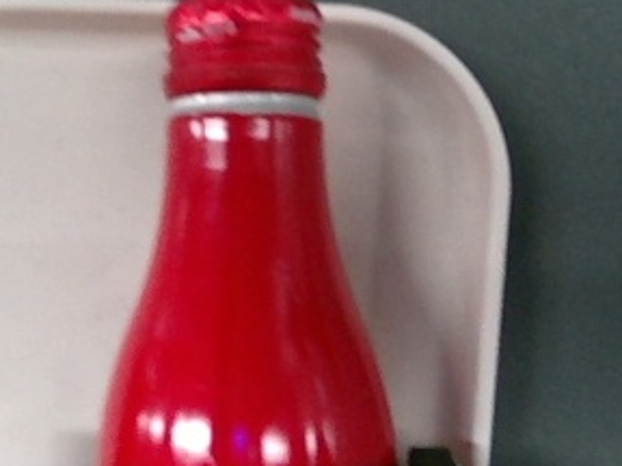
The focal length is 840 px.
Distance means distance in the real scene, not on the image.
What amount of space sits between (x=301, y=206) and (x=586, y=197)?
0.223 feet

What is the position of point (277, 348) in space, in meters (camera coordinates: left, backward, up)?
(0.006, -0.135, -0.018)

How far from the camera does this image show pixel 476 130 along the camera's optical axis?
0.173 metres

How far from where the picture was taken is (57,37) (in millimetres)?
183

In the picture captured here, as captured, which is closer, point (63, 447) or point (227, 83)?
point (227, 83)

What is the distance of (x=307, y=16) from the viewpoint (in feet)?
0.469

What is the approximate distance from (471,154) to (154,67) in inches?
2.79

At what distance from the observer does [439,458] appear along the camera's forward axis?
138mm

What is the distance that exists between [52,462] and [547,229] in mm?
117

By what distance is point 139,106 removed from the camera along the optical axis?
182mm

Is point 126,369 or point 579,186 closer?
point 126,369

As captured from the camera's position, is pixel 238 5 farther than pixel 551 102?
No

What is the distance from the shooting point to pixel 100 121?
182 mm

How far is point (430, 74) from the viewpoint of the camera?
0.175 meters

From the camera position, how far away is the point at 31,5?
178mm

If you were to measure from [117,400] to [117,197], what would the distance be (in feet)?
0.178

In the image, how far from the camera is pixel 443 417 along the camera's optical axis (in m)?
0.179

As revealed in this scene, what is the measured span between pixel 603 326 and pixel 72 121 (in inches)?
4.75

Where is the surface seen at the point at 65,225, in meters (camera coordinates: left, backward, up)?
(0.055, -0.182, 0.002)

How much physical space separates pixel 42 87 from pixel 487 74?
0.321 ft

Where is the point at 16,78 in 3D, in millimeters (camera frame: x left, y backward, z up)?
(68, -183, 35)
